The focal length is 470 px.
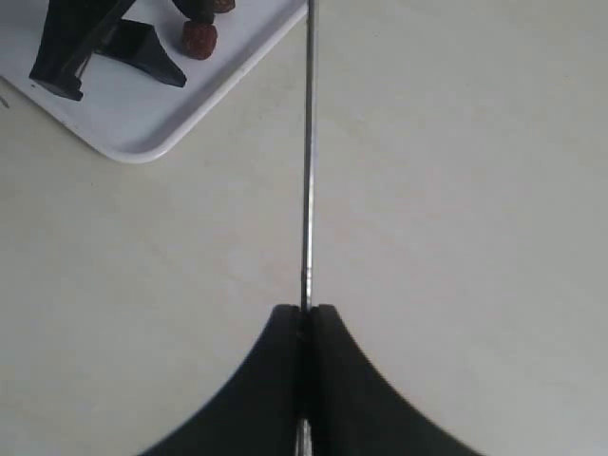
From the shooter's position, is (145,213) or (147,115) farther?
(147,115)

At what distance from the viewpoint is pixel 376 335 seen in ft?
1.047

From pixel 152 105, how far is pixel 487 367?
30.0 cm

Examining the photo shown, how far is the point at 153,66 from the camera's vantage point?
32.2 cm

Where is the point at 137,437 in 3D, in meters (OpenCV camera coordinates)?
(-0.095, 0.132, 0.273)

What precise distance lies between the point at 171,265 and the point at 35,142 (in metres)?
0.123

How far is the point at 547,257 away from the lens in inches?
14.41

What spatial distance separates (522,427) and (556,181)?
0.195m

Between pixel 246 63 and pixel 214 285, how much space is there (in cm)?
16.9

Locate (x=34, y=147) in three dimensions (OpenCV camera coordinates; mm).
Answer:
(-177, -41, 313)

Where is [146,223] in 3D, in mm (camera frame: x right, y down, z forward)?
(-103, 9, 312)

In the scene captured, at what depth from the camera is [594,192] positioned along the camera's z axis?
39.6 cm

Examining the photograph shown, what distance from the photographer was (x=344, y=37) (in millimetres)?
394

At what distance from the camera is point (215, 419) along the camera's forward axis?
0.226 ft

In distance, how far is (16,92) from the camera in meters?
0.323

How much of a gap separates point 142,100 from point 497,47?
1.025 feet

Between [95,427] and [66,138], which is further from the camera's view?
[66,138]

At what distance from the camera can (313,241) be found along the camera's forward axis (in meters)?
0.330

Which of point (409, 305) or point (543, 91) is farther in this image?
point (543, 91)

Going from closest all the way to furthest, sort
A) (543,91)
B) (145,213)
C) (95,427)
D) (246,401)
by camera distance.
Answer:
1. (246,401)
2. (95,427)
3. (145,213)
4. (543,91)

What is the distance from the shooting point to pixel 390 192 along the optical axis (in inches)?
14.02

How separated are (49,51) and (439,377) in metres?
0.299

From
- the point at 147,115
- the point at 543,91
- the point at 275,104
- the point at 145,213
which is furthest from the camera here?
the point at 543,91
